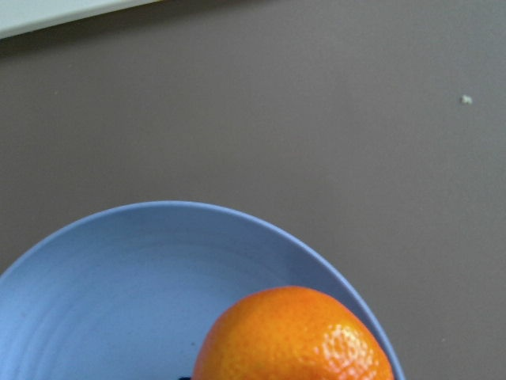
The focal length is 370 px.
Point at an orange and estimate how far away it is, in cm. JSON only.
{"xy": [287, 332], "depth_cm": 11.9}
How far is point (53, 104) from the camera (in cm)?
22.6
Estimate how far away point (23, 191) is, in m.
0.221
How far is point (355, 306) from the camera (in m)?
0.176
